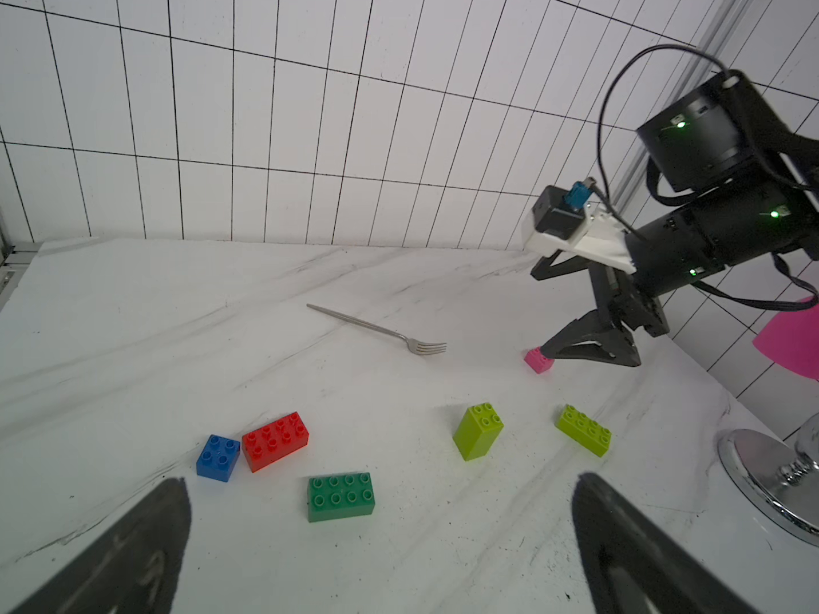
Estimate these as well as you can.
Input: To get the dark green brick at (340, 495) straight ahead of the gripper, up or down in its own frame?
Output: Down.
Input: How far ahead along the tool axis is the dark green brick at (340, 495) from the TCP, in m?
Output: 0.178 meters.
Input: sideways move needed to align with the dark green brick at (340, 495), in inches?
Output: Left: 1.2 inches.
